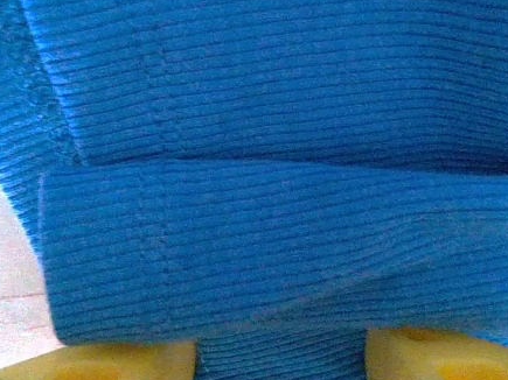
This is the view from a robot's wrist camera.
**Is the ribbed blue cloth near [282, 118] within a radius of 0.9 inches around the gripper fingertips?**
No.

